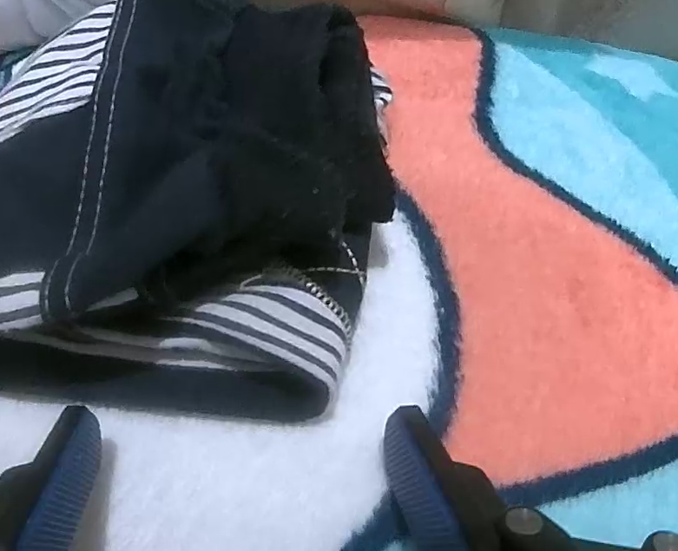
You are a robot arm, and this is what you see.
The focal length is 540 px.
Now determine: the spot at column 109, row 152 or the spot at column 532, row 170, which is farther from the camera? the spot at column 532, row 170
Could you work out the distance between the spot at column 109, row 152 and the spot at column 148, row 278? 0.048 m
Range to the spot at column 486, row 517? 0.080 m
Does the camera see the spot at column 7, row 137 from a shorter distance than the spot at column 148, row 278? no
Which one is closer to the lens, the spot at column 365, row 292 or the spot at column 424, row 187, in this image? the spot at column 365, row 292
